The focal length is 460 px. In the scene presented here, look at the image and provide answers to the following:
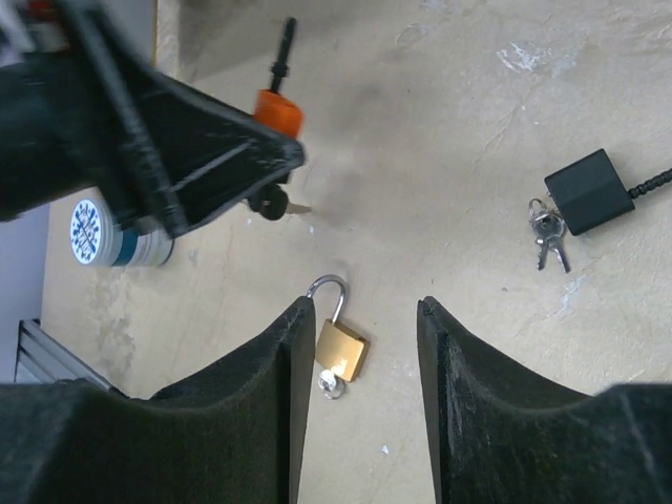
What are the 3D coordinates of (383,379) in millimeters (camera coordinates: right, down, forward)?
(33, 87, 308)

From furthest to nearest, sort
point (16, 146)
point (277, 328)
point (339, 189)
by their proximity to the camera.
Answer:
point (339, 189)
point (16, 146)
point (277, 328)

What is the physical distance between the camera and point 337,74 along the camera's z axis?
13.16 inches

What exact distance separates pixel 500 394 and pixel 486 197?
210 mm

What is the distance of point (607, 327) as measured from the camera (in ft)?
0.727

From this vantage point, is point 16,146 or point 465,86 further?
point 465,86

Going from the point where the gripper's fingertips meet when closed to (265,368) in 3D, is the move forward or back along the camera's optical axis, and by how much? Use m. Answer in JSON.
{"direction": "back", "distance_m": 0.061}

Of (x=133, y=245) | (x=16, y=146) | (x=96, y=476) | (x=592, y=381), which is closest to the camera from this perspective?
(x=96, y=476)

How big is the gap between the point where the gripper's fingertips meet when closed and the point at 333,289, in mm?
187

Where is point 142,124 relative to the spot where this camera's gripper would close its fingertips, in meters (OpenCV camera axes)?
(-0.088, -0.069, 0.042)

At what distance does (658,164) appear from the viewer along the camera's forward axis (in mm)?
208

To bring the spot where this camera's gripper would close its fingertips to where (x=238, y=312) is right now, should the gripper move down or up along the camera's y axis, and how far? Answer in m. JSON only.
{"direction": "down", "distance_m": 0.035}

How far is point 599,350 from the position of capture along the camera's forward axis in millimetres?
224

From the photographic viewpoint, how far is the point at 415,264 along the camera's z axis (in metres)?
0.292

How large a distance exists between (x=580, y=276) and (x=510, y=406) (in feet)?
0.666

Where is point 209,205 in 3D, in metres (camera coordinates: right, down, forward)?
(-0.062, -0.023, 0.232)

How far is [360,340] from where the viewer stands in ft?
1.019

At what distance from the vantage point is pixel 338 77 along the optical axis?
13.13 inches

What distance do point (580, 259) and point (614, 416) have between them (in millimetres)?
223

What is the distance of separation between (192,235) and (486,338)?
297mm

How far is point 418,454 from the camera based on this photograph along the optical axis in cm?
29.0

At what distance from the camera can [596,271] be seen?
22.5 centimetres

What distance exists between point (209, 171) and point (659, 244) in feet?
0.725

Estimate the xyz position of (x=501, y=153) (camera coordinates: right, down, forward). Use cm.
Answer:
(9.6, -5.7, 25.8)

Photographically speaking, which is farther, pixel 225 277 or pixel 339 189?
pixel 225 277

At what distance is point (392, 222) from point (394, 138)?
0.183ft

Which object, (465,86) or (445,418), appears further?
(465,86)
